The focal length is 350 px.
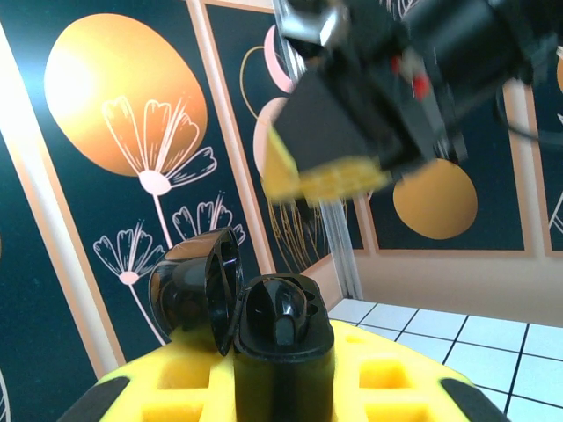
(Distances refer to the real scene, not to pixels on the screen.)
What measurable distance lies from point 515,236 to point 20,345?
827 millimetres

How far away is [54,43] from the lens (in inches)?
19.13

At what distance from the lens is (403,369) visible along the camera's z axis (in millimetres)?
67

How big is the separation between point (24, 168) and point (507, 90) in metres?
0.768

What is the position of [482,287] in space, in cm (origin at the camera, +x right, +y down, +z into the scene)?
(42.9, 15.9, 73.1)

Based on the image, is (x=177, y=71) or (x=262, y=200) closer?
(x=177, y=71)

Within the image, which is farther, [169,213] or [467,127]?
[467,127]

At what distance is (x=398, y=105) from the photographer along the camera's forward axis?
13.2 cm

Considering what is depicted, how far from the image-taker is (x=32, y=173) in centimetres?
45.8

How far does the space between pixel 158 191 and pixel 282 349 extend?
0.568 m

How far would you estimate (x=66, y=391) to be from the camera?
1.549 feet

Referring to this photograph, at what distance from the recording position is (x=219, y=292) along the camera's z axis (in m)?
0.072

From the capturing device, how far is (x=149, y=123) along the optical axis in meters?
0.583

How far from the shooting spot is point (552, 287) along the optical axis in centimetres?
64.6

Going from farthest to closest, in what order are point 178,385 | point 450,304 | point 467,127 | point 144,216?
1. point 450,304
2. point 467,127
3. point 144,216
4. point 178,385

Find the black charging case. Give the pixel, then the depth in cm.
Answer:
(284,328), 6.4 cm

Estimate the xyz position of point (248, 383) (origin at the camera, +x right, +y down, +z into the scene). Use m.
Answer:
(-0.006, 0.031, 0.062)

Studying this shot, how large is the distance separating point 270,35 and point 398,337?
28.15 inches
